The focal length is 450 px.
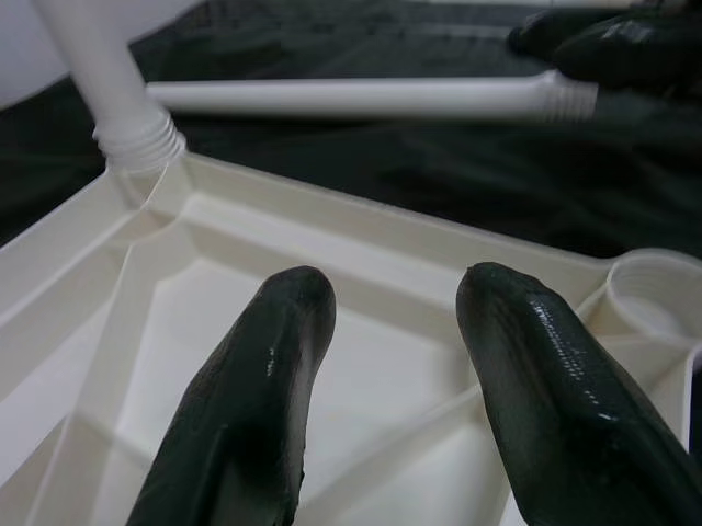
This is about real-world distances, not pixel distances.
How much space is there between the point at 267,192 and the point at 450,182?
125 millimetres

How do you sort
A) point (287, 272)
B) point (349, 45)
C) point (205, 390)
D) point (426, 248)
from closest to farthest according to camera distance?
point (205, 390)
point (287, 272)
point (426, 248)
point (349, 45)

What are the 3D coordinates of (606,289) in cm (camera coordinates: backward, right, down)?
(-20.7, 11.8, 1.3)

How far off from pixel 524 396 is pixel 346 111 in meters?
0.34

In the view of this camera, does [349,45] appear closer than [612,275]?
No

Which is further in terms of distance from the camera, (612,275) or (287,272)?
(612,275)

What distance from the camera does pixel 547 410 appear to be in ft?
0.20

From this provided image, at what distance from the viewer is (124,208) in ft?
1.01

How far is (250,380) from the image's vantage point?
61mm

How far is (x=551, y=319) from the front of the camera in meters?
0.07

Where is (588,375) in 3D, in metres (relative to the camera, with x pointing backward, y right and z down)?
(-0.060, 0.032, 0.015)

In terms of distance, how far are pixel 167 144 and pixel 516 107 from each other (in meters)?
0.25

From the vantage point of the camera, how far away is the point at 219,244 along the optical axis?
0.28 meters

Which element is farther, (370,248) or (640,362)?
(370,248)

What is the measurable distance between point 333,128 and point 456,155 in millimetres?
109

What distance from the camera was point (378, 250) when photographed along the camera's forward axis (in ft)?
0.84

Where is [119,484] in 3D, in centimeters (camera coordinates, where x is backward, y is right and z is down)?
(-19.2, -10.3, 9.7)

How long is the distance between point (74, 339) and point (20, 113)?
11.83 inches

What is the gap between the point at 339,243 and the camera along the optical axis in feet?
0.87

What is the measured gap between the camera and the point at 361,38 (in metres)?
0.50

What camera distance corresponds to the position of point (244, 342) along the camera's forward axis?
0.07 metres

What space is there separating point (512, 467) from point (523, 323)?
0.079 feet

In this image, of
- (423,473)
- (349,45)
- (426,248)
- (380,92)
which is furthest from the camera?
(349,45)
